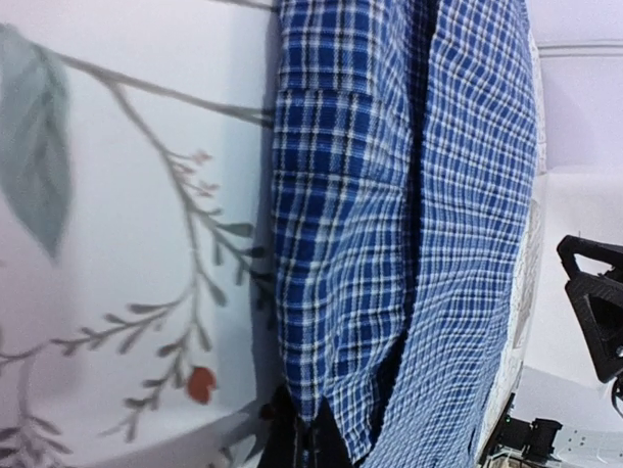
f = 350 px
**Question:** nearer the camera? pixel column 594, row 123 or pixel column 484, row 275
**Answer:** pixel column 484, row 275

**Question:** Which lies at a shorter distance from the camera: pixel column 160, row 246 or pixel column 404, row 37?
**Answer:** pixel column 160, row 246

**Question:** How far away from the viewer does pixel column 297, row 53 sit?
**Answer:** 7.0 centimeters

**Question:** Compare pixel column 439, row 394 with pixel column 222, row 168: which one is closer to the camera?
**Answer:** pixel column 222, row 168

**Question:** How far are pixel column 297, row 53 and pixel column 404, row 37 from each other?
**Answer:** 4.4 centimeters

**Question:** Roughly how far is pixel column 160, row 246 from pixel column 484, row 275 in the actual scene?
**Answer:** 13.6 centimeters

